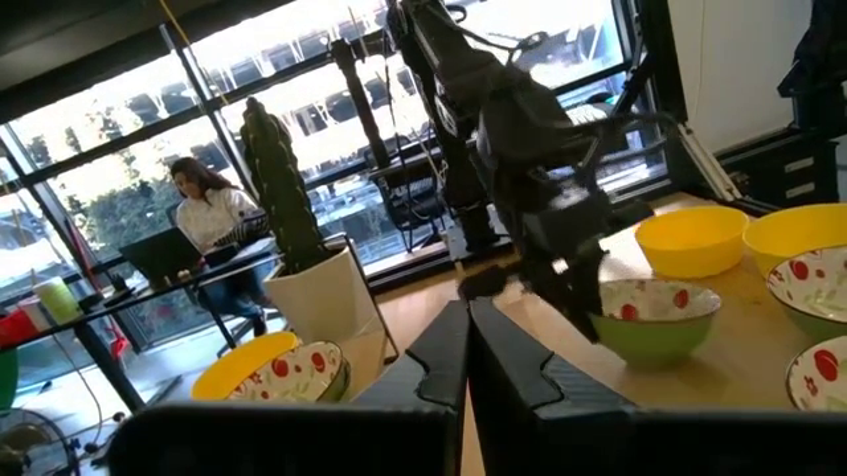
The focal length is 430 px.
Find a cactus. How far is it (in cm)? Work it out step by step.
Location: (269, 154)
Edges: (257, 191), (300, 176)
Apparent size = √((300 − 257)² + (191 − 176)²) = 46 px
Real size ≈ 6.7 cm
Distance from the camera = focal length × real size / apparent size = 430 × 6.7 / 46 = 62.6 cm
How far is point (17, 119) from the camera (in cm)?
316.0
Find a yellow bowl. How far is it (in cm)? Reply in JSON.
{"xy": [710, 253], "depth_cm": 46.7}
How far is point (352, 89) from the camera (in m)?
1.366
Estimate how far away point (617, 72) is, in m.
3.178
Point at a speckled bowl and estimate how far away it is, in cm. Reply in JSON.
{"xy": [815, 378], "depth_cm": 27.1}
